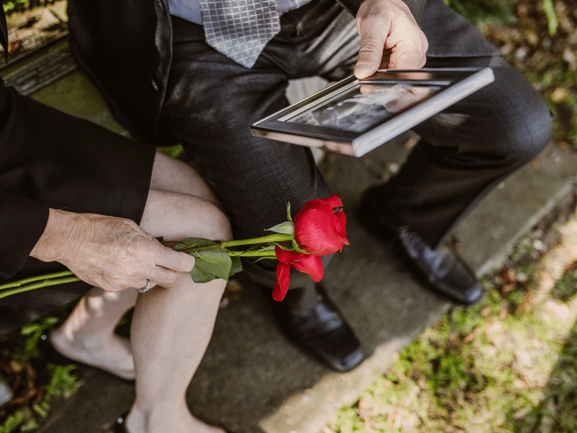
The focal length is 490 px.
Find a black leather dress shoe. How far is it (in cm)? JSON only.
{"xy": [421, 254], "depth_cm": 69.8}
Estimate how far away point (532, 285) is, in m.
0.744
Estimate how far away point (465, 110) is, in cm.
53.4
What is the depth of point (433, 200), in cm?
63.4
